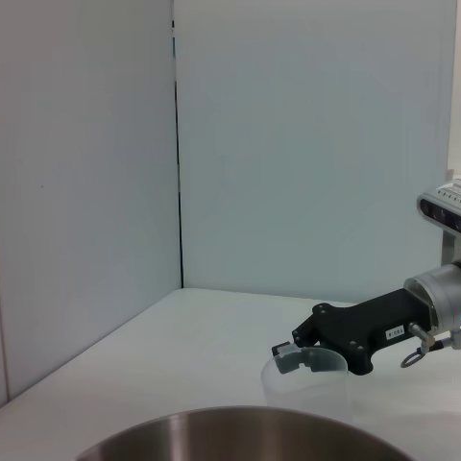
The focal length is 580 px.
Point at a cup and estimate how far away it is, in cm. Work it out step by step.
Location: (305, 385)
Opposite edges: (263, 369), (345, 387)
Span in pixels = √((345 − 263)² + (387 − 369)²) = 84 px
True span ≈ 7.2 cm
Depth = focal length × true span ÷ span in pixels = 580 × 7.2 ÷ 84 = 49.7 cm
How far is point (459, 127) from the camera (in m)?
2.459
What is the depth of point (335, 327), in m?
0.534
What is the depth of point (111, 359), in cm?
69.6
